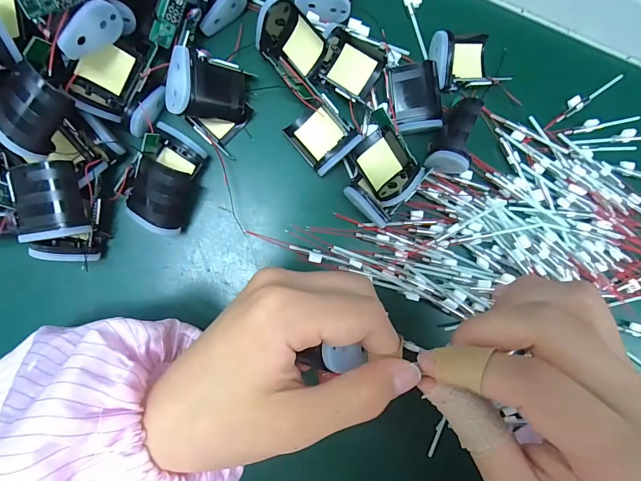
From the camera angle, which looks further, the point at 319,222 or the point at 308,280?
the point at 319,222

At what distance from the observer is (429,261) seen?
9.80 inches

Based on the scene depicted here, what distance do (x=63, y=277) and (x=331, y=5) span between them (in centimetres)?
24.5

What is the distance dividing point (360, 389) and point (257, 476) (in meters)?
0.169

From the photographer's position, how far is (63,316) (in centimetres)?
22.8

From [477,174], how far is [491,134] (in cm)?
3.2

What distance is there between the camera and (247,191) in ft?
0.823

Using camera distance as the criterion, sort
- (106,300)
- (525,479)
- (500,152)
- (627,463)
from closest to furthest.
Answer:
(627,463), (525,479), (106,300), (500,152)

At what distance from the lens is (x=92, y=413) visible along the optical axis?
0.129 meters

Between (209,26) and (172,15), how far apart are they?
0.099 feet

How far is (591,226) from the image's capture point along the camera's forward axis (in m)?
0.252

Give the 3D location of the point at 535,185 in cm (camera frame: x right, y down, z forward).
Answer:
(15.2, -3.9, 25.5)

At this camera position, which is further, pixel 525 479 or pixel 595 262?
pixel 595 262

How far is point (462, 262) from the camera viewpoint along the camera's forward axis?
251mm

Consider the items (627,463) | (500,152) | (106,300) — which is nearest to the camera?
(627,463)

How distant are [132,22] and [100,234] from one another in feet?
0.417

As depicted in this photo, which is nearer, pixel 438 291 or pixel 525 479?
pixel 525 479

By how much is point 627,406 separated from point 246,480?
229 mm

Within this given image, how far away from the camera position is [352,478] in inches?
10.35

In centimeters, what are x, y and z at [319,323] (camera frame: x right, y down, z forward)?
(0.0, 3.1, 13.3)

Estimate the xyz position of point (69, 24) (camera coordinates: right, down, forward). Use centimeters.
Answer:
(-12.6, -10.8, 18.1)

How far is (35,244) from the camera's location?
0.682 ft

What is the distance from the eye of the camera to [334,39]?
9.49 inches
